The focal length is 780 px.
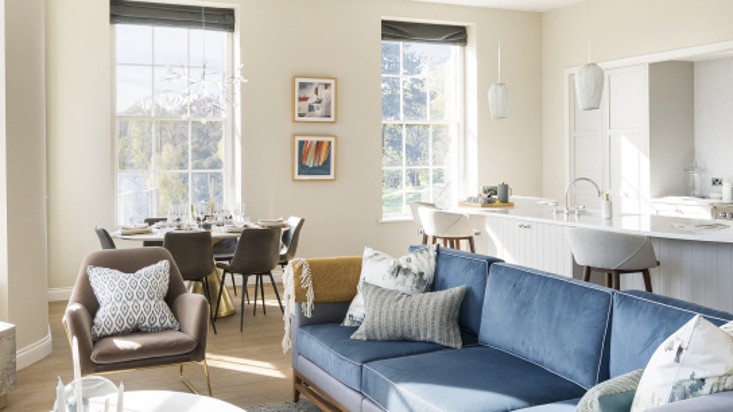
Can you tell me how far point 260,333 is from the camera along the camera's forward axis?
241 inches

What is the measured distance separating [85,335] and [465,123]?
233 inches

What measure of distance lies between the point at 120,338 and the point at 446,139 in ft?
18.5

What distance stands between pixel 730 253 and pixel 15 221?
4.47 meters

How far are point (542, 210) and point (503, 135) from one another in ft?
8.52

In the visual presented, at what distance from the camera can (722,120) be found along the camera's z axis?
7.90 metres

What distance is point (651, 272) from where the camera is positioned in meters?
5.09

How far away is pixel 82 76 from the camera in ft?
24.0

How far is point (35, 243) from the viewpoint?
529 cm

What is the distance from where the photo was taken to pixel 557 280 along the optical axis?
3225 mm

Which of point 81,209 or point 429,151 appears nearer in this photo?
point 81,209

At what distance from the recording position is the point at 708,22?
7.14 meters

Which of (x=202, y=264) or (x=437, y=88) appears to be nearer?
(x=202, y=264)

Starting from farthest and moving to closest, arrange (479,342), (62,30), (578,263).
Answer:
(62,30) > (578,263) > (479,342)

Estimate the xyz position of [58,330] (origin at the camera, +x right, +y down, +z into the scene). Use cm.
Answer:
(-249, 102, 632)

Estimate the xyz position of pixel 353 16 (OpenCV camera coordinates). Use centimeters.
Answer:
(-13, -200, 839)

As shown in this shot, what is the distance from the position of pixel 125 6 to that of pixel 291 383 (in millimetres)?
4543

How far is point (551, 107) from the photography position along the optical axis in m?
9.14

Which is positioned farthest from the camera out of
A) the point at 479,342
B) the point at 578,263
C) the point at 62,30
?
the point at 62,30

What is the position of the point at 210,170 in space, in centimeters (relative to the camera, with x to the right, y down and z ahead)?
(-157, -35, 792)

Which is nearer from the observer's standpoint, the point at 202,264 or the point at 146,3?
the point at 202,264

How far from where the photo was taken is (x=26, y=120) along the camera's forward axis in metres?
5.15

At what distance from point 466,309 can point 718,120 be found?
5396mm
